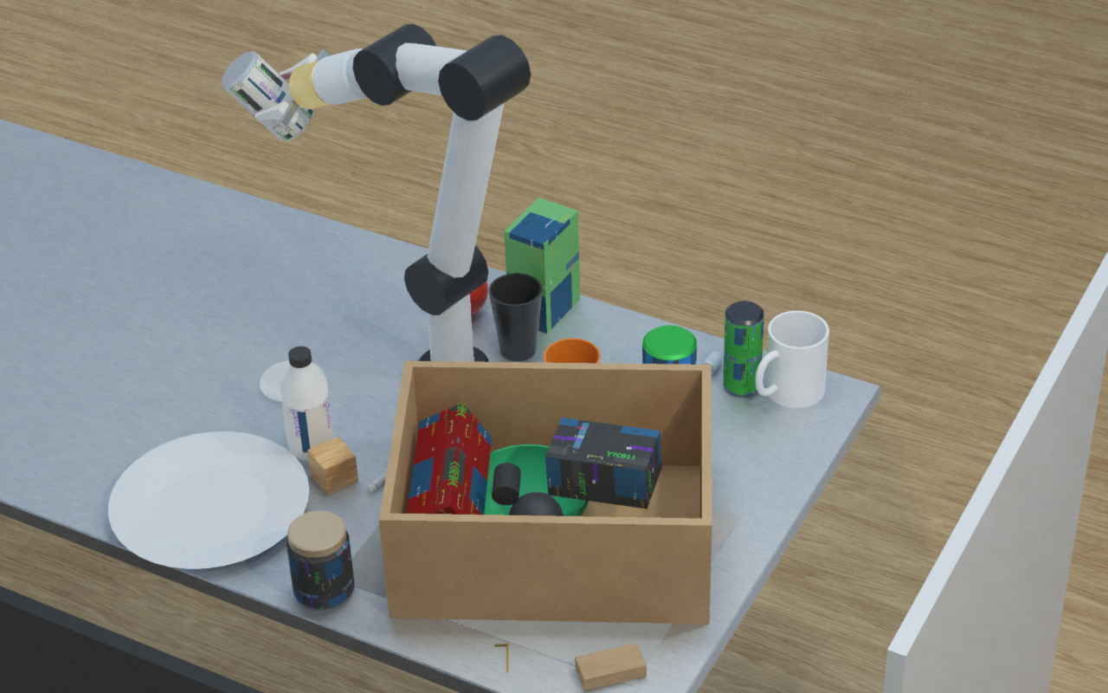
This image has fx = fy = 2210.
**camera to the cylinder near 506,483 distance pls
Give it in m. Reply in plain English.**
Looks like 2.75 m.

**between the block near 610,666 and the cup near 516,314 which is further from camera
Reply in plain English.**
That's the cup.

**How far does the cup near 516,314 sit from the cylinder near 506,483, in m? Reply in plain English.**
I get 0.41 m.

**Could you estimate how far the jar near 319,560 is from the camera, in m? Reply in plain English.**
I'd say 2.73 m.

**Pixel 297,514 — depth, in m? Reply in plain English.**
2.89 m.

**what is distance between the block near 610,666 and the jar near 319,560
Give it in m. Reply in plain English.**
roughly 0.38 m

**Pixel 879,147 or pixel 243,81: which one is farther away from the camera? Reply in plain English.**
Pixel 879,147 is the farther one.

